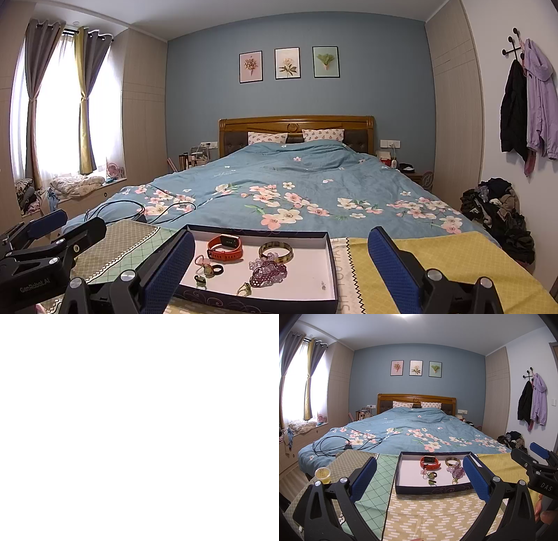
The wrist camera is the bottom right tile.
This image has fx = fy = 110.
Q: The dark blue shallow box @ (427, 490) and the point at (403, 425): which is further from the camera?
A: the point at (403, 425)
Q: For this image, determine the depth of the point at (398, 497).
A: 0.22 meters
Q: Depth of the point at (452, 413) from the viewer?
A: 2.37 meters
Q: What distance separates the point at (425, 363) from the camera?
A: 2.23 meters
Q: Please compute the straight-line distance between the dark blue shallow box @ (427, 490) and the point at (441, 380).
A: 2.47 meters
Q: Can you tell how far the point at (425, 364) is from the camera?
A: 2.24 meters
